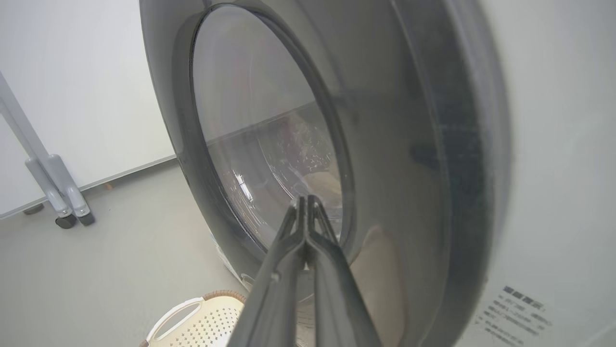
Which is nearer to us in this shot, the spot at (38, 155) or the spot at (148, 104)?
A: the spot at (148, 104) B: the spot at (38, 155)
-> B
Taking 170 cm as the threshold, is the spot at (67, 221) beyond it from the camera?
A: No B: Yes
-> A
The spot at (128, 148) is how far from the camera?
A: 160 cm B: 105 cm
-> B
